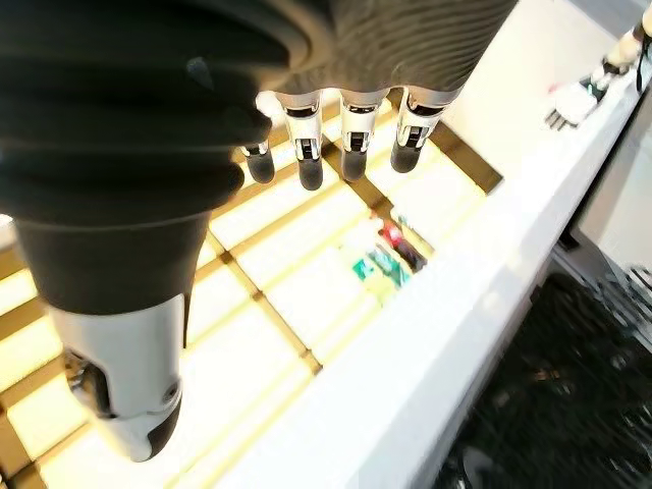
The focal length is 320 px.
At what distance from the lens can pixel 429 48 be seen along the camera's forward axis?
0.085 metres

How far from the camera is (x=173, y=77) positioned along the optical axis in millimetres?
84

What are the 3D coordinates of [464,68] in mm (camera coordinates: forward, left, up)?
(96, -45, 57)

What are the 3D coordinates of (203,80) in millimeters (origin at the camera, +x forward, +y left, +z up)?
(89, 30, 50)

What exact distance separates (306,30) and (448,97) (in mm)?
58

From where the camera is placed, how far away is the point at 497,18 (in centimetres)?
9.1

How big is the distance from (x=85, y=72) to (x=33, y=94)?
0.66 inches

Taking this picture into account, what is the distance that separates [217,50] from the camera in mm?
69

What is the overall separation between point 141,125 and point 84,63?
21 millimetres

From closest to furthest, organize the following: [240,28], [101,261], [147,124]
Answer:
[240,28] < [147,124] < [101,261]

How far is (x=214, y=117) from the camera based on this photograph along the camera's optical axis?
11.3 centimetres

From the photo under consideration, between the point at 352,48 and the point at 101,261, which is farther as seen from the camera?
the point at 101,261

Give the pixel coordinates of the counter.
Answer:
(428, 337)

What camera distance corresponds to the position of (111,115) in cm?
9.8

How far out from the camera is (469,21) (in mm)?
81

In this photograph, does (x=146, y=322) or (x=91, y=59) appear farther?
(x=146, y=322)

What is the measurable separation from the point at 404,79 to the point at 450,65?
1.3 centimetres

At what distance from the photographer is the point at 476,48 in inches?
3.49
